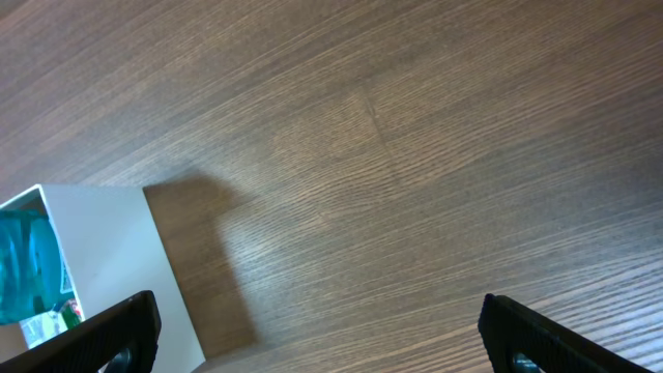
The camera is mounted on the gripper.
the bottle lateral position vs fingertips - 0.20 meters left.
end effector to the bottle axial - 0.11 meters.
